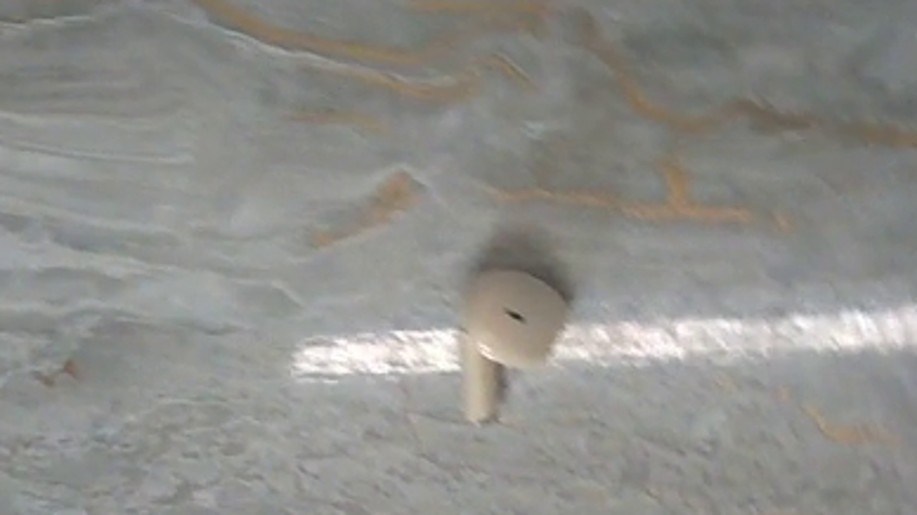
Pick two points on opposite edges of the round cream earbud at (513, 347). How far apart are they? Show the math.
True size ~ 1.6 cm
Edge pixels: (461, 343), (548, 350)
Size in the image = sqrt((548 - 461)**2 + (350 - 343)**2) = 87 px
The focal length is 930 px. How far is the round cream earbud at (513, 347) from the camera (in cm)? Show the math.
Distance from the camera = focal length * true size / size in the image = 930 * 1.6 / 87 = 17.1 cm
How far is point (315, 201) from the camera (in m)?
0.160
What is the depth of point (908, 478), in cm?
15.5
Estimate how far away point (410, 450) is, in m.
0.177
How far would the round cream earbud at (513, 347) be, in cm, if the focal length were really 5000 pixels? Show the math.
Distance from the camera = focal length * true size / size in the image = 5000 * 1.6 / 87 = 92.0 cm
